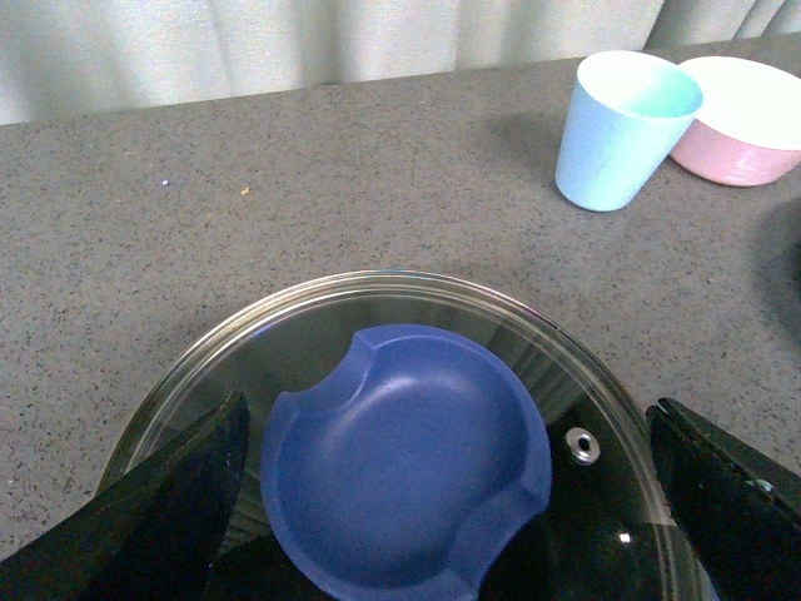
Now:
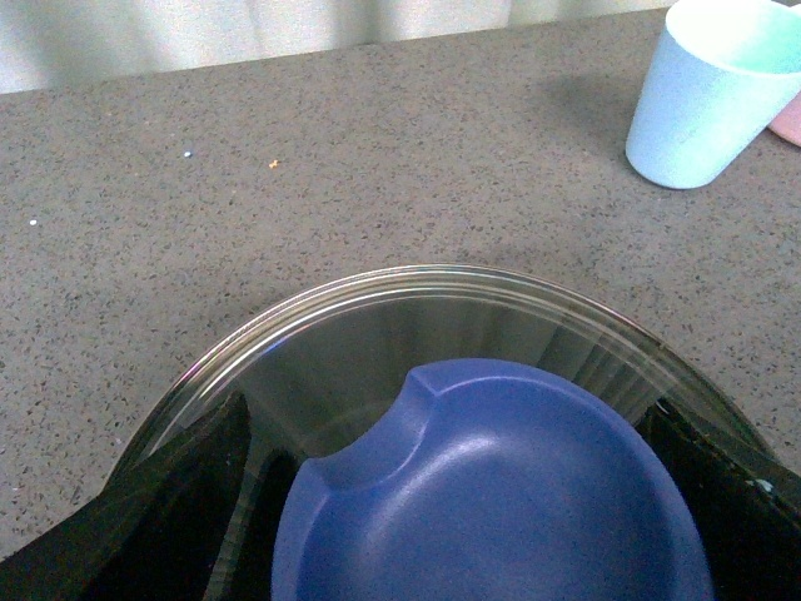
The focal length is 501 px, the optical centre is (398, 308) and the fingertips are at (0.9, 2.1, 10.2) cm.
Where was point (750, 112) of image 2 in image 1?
[649, 148]
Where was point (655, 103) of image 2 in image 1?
[574, 141]
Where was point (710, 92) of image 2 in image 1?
[616, 132]
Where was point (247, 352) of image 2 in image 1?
[225, 344]
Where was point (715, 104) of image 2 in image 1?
[621, 142]
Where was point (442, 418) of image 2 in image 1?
[379, 367]
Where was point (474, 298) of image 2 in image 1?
[420, 298]
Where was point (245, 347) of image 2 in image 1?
[224, 340]
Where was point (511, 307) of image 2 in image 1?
[450, 305]
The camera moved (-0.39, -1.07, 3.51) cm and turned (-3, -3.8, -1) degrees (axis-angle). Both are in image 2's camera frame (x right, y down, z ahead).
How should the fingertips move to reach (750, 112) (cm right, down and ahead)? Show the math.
Same point in image 1: (649, 148)
Lens distortion: small
Without the rotation = (649, 148) rotated by (3, 3.8, 1) degrees = (700, 117)
Shift in x = 700 − 750 = -50 px
Pixels from centre = 700 − 398 = 302 px
Depth = (focal length × move right − pixels from centre × move ahead) ÷ shift = (501 × (-0.39) − 302 × 3.51) ÷ (-50) = (-195.39 − 1060.02) ÷ (-50) = -1255.41 ÷ (-50) = 25.1 cm
Right of the camera ≈ 17.8 cm
Down from the camera ≈ -10.0 cm
From the fingertips = (right, down, depth) − fingertips = (17.8, -10.0, 25.1) − (0.9, 2.1, 10.2) = (16.9, -12.1, 14.9) cm
Between the fingers? no
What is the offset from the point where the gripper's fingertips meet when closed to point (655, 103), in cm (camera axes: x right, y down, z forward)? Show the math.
Same point in image 1: (574, 141)
Lens distortion: small
Without the rotation = (574, 141) rotated by (3, 3.8, 1) degrees = (619, 110)
Shift in x = 619 − 655 = -36 px
Pixels from centre = 619 − 398 = 221 px
Depth = (focal length × move right − pixels from centre × move ahead) ÷ shift = (501 × (-0.39) − 221 × 3.51) ÷ (-36) = (-195.39 − 775.71) ÷ (-36) = -971.1 ÷ (-36) = 27.0 cm
Right of the camera ≈ 14.0 cm
Down from the camera ≈ -11.2 cm
From the fingertips = (right, down, depth) − fingertips = (14.0, -11.2, 27.0) − (0.9, 2.1, 10.2) = (13.1, -13.3, 16.8) cm
Between the fingers? no
